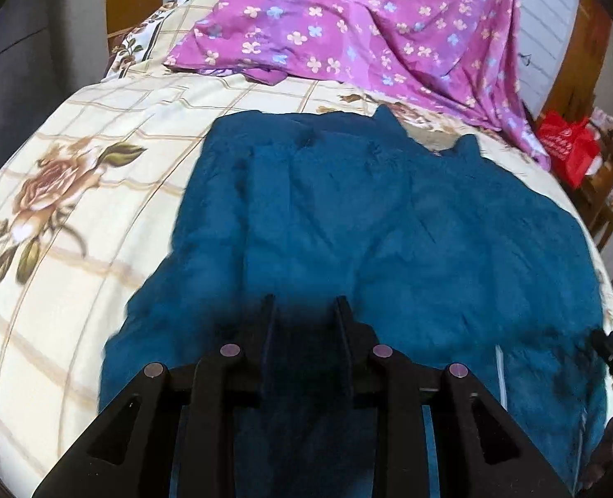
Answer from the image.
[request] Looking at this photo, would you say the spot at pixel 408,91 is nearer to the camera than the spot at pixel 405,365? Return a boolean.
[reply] false
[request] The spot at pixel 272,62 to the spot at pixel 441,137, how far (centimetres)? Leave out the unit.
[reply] 38
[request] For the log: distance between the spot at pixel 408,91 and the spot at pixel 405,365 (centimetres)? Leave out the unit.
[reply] 81
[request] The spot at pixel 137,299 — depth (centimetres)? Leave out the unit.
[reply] 13
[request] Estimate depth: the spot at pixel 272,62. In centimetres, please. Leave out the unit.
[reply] 43
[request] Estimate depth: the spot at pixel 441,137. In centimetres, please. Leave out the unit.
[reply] 39
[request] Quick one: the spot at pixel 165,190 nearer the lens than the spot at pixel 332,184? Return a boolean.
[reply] false
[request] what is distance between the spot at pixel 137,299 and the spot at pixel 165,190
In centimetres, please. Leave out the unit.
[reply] 12
